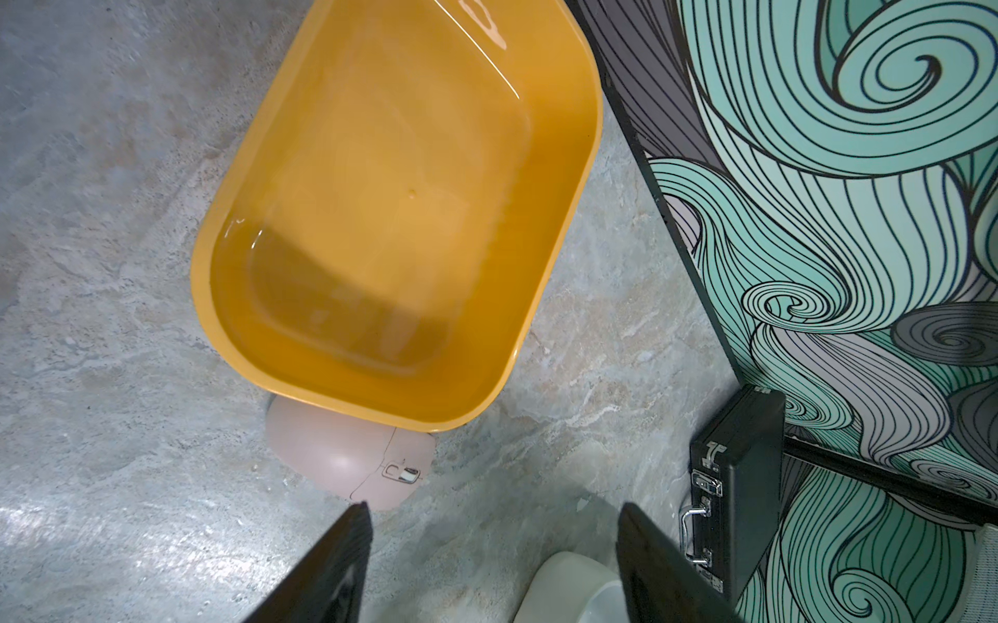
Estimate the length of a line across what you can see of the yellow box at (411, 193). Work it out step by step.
Real size ≈ 16.7 cm
Endpoints: (248, 130), (558, 250)
Size in pixels = √((558 - 248)² + (250 - 130)²) = 332 px
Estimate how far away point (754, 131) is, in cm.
32.7
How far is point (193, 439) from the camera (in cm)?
18.6
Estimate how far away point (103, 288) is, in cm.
15.9
